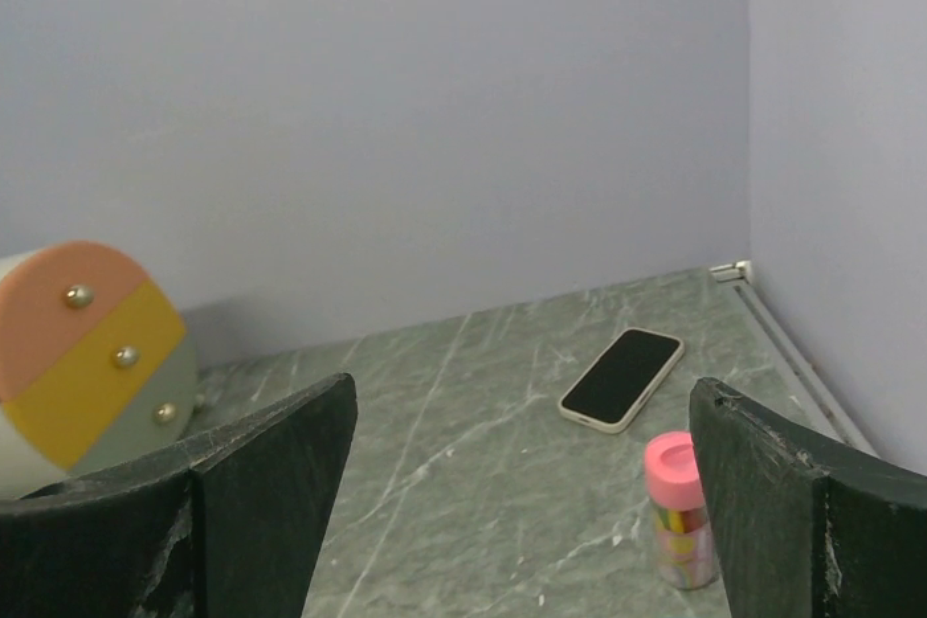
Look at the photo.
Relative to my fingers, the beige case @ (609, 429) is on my right.
